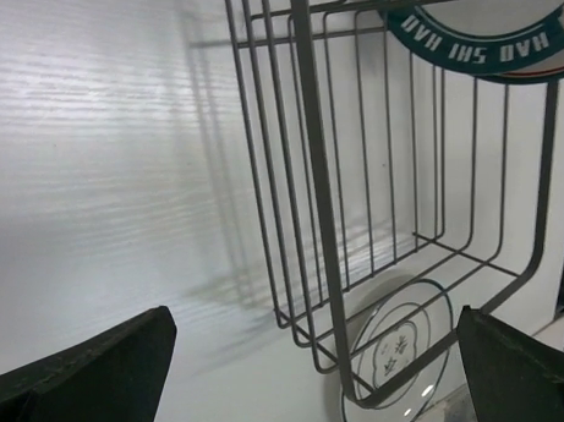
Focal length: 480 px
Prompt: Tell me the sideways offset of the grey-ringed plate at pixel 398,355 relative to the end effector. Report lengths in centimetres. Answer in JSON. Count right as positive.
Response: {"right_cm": 7.4}

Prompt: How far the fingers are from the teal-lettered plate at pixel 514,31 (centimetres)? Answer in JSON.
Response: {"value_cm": 27.4}

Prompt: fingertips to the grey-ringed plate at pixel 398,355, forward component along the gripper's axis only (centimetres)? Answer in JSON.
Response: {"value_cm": 16.3}

